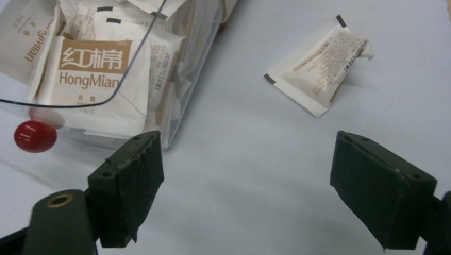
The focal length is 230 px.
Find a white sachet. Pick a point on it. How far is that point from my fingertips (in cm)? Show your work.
Where the fingertips would meet: at (243, 140), depth ≈ 11.2 cm
White sachet: at (307, 75), depth ≈ 15.0 cm
Ahead = object depth − fingertip depth = 15.0 − 11.2 = 3.8 cm
Right of the fingertips ≈ 4.5 cm
Down from the fingertips ≈ -4.0 cm
Distance = √(ahead² + right² + down²) = √(3.8² + 4.5² + (-4.0)²) = 7.1 cm
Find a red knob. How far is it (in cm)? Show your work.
Pixel: (35, 135)
Opposite edges: (30, 151), (39, 123)
Size in the image = √((39 − 30)² + (151 − 123)²) = 29 px
Actual size ≈ 1.5 cm
Distance = focal length × actual size ÷ size in the image = 230 × 1.5 ÷ 29 = 11.9 cm
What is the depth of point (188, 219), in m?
0.12
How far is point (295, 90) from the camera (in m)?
0.15
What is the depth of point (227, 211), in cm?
11.7
